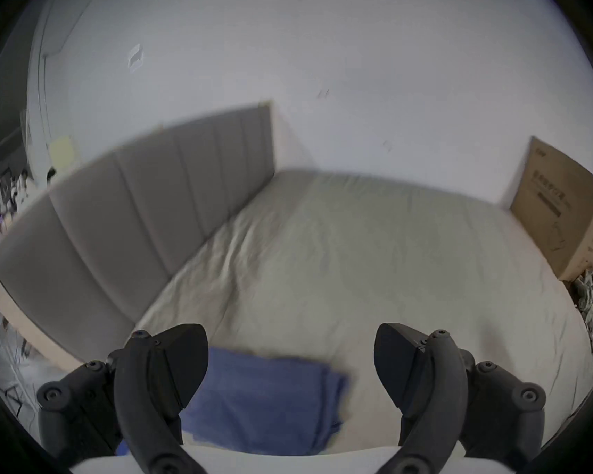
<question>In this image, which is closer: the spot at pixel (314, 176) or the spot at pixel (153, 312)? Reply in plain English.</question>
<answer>The spot at pixel (153, 312), I think.</answer>
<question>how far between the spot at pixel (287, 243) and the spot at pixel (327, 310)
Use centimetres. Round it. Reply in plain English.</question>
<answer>Close to 26 cm.</answer>
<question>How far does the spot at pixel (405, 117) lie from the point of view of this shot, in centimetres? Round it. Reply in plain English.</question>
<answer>Depth: 71 cm.</answer>
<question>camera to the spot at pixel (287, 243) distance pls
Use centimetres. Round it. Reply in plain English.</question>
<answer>The depth is 60 cm.</answer>
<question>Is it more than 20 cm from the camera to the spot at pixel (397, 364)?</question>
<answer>No</answer>
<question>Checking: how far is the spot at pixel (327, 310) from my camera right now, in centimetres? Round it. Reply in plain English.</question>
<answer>It's 41 cm away.</answer>
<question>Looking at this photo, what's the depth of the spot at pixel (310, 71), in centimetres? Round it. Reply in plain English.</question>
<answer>Depth: 72 cm.</answer>
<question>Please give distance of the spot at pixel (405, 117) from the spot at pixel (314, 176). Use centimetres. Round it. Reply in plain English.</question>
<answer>It's about 57 cm.</answer>
